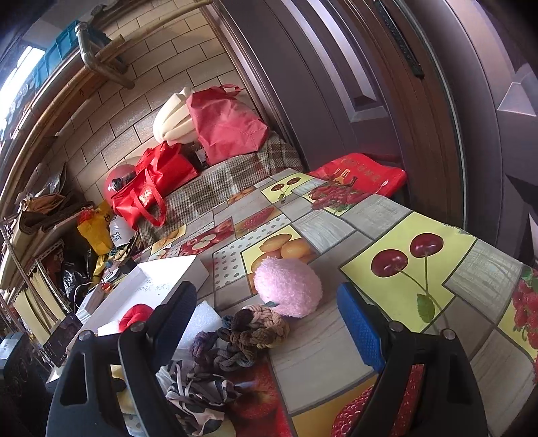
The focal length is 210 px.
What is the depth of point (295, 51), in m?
0.599
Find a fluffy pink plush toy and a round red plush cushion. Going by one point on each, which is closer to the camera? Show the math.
Fluffy pink plush toy: at (288, 282), depth: about 17.0 cm
Round red plush cushion: at (141, 311), depth: about 23.2 cm
Compare the depths: 17.0 < 23.2
Closer to the camera: fluffy pink plush toy
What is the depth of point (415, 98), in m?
0.210
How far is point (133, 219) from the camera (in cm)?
74.2
